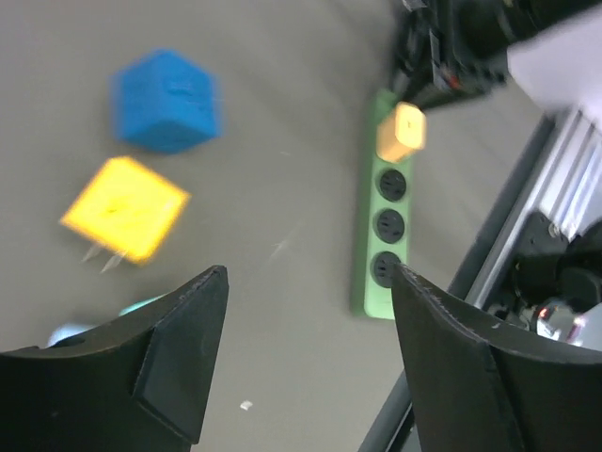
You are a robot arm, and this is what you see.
<question>is the green power strip left of the gripper? Reply YES or NO.</question>
<answer>NO</answer>
<question>quick one: does the green power strip move right or left to get to the blue plastic plug?</question>
<answer>left</answer>
